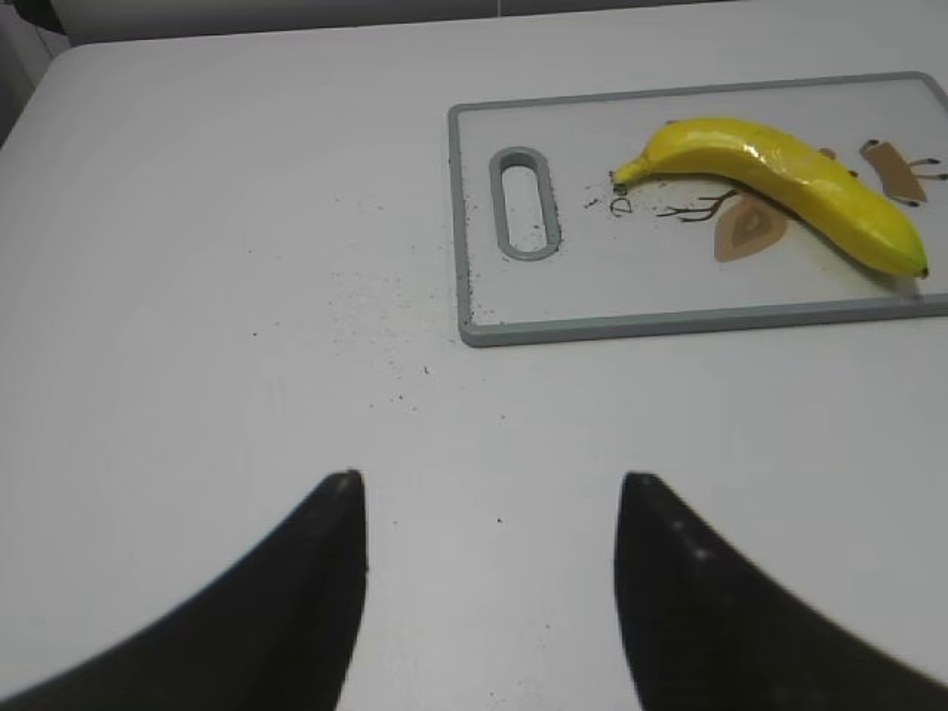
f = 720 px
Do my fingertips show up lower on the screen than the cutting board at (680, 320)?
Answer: Yes.
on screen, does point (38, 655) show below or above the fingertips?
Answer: Below.
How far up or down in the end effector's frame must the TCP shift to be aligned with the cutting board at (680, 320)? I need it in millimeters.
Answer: 65 millimeters down.
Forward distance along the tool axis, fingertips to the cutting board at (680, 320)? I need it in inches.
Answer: Around 11.4 inches.
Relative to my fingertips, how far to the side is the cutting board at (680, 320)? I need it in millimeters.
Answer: 112 millimeters right.
